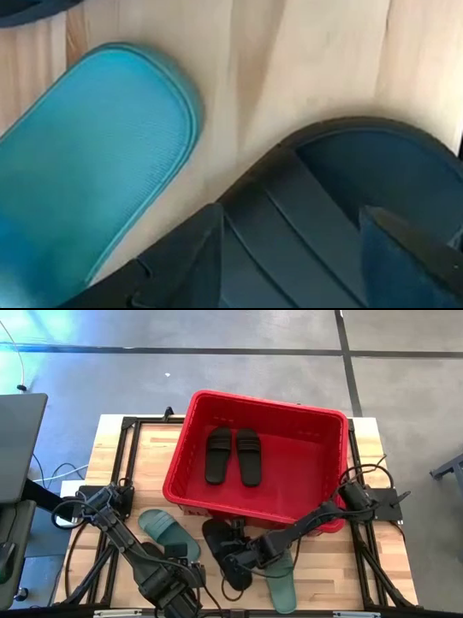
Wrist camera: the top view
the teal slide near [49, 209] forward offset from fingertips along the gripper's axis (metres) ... 0.131
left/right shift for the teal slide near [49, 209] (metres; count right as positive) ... -0.131
